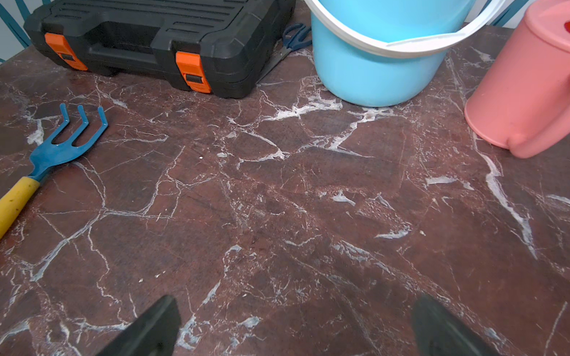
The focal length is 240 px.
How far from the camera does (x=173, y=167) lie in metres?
0.308

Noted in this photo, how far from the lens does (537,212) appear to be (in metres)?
0.242

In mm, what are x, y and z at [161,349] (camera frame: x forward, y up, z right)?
(88, -55, -42)

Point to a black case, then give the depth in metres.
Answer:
(163,18), 0.342 metres

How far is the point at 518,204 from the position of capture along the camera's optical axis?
0.247 m

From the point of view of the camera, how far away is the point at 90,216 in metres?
0.284

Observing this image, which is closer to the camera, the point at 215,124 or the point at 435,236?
the point at 435,236

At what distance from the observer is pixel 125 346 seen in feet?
0.236

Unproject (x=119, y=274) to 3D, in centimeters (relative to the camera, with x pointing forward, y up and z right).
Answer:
(24.8, -8.8, -16.1)

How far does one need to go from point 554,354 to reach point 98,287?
393 mm

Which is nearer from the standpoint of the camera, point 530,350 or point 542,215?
point 530,350

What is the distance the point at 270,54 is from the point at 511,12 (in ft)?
1.450

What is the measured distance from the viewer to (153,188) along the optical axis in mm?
295

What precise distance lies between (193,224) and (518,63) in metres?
0.364

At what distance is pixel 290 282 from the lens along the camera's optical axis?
9.09 inches

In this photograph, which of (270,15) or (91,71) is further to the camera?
(91,71)

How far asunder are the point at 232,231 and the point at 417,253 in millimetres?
185

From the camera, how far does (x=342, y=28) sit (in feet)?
0.733
